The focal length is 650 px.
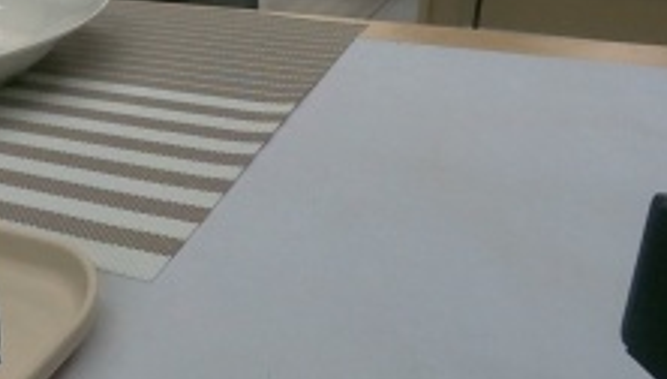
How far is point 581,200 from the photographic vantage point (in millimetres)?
271

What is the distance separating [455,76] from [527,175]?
0.110 meters

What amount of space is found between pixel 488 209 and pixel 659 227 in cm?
17.3

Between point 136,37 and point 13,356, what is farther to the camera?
point 136,37

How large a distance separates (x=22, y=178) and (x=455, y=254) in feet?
0.618

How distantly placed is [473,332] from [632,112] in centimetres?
18.9

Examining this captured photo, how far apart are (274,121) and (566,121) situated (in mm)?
141

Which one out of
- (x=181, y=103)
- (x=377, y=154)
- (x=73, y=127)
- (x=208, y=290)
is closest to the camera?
(x=208, y=290)

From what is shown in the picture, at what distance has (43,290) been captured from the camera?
0.210m

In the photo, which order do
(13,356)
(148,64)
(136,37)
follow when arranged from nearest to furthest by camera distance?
(13,356)
(148,64)
(136,37)

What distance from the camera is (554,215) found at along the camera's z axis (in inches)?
10.25

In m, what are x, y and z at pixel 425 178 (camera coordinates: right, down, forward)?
(0.038, -0.004, 0.283)

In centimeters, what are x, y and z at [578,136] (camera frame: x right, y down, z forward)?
(11.2, -2.3, 31.6)

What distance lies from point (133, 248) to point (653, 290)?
0.612 ft

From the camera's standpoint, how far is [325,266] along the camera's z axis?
9.07 inches

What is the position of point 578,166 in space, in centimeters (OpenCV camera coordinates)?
(10.4, -0.9, 29.3)

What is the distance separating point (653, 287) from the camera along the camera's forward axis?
0.093 metres

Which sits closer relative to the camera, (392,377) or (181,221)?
(392,377)

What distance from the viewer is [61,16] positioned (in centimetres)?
40.3

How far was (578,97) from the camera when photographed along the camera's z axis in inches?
13.93

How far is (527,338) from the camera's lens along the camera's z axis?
0.201 m

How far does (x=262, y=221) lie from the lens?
25.3cm
